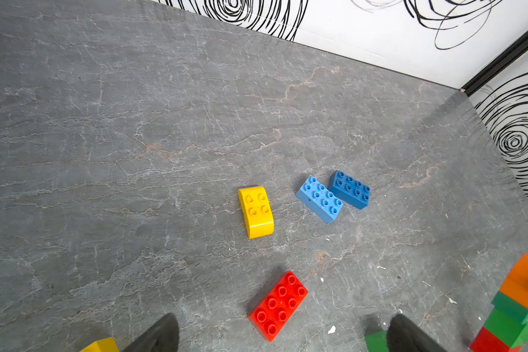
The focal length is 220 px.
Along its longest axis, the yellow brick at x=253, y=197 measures 0.059 m.
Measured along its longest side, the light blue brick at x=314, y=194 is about 0.064 m.
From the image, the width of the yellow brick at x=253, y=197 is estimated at 0.034 m.
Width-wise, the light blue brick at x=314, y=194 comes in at 0.036 m.
